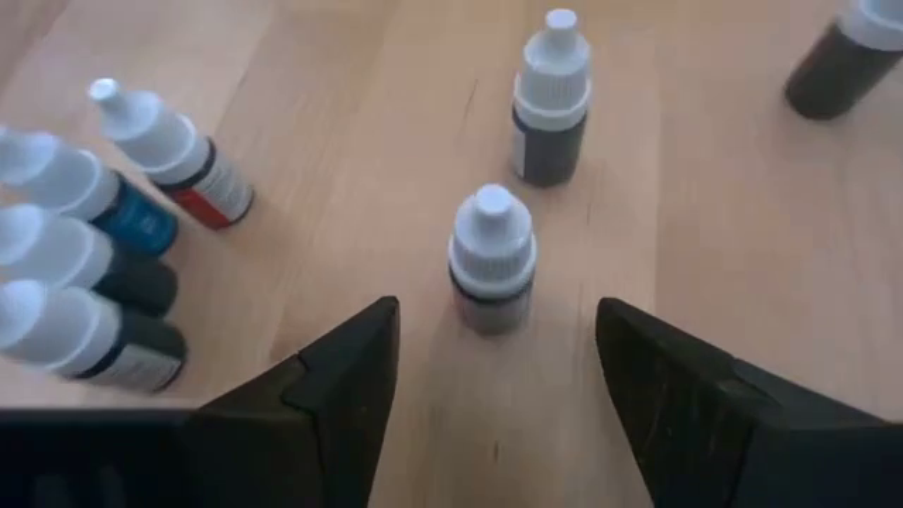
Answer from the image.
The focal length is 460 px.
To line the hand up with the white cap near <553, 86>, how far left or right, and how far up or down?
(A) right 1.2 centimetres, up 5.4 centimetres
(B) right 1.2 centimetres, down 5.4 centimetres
(A) right 1.2 centimetres, up 5.4 centimetres
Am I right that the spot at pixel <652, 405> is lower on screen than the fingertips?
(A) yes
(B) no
(A) yes
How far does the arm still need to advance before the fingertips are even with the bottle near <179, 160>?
1.2 centimetres
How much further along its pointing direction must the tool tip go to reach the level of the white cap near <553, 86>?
0.9 centimetres
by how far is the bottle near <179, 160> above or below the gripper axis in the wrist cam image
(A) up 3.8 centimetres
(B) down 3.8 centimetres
(A) up 3.8 centimetres
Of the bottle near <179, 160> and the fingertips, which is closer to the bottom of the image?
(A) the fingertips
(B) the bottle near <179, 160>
(A) the fingertips
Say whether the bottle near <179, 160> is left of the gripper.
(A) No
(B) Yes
(B) Yes
